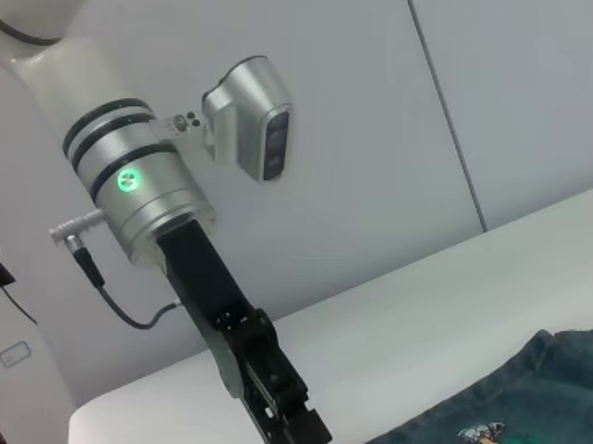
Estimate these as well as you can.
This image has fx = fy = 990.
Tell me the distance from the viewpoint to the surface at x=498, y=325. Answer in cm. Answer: Approximately 67.9 cm.
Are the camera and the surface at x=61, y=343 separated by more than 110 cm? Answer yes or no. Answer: No.
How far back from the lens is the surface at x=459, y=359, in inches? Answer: Maybe 25.4 in.
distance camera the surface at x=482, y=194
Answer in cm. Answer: Estimated at 91.0 cm.
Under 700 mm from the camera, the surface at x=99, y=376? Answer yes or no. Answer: No.
